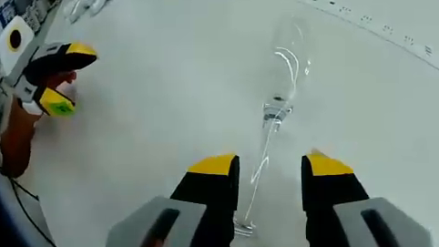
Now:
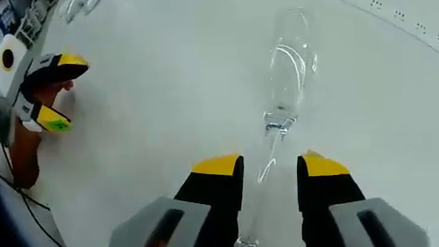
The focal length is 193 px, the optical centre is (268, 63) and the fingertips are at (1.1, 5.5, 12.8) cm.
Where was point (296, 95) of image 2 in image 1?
[290, 89]
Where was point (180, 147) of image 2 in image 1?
[178, 146]
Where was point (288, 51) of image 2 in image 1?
[283, 53]
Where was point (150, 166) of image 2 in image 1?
[147, 165]
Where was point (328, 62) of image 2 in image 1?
[321, 71]
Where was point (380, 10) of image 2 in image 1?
[369, 24]
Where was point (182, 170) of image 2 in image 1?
[177, 171]
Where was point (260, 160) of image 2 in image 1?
[254, 160]
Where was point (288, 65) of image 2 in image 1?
[283, 65]
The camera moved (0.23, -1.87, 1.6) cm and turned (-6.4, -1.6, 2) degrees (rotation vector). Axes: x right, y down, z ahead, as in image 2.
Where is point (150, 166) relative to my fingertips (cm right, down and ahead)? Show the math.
Match in image 1: (147, 165)
Lens distortion: too large to triangulate
Depth by eye ~ 14.5 cm
Right of the camera ~ -11.6 cm
Down from the camera ~ 10.2 cm
From the fingertips = (right, down, depth) - fingertips = (-11.6, 10.2, 14.5) - (1.1, 5.5, 12.8) = (-12.7, 4.7, 1.7) cm
Between the fingers? no
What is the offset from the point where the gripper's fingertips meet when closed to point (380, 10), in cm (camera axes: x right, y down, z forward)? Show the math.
Match in image 1: (369, 24)
Lens distortion: too large to triangulate
Depth by eye ~ 26.4 cm
Right of the camera ~ 18.0 cm
Down from the camera ~ -8.4 cm
From the fingertips = (right, down, depth) - fingertips = (18.0, -8.4, 26.4) - (1.1, 5.5, 12.8) = (16.9, -13.9, 13.6) cm
Between the fingers? no
